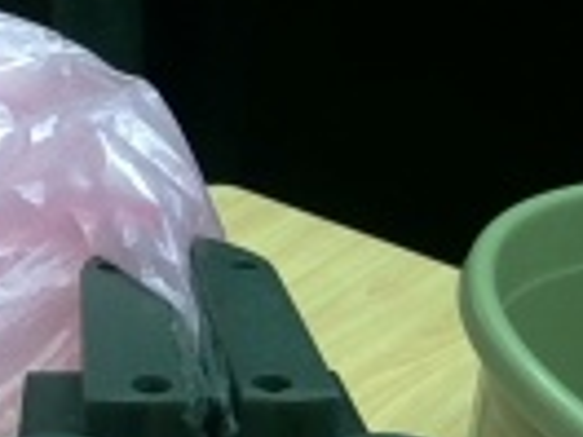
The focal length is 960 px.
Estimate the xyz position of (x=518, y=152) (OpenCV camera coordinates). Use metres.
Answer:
(0.297, -0.086, 1.397)

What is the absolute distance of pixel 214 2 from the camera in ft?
5.405

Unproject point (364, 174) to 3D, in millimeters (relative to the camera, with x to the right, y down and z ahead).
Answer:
(106, -66, 1556)

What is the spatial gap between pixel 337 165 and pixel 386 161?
0.296ft

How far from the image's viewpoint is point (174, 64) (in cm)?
173.5

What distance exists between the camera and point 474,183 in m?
1.450

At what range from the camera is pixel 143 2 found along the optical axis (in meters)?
1.689

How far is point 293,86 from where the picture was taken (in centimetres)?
159.4

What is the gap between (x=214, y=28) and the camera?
65.52 inches

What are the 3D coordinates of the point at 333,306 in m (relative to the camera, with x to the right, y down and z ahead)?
(0.026, 0.061, 0.669)

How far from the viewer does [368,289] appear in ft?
2.296

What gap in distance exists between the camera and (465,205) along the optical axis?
146.4cm

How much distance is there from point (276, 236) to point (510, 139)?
72.2cm

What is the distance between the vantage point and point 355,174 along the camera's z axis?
156.8 cm
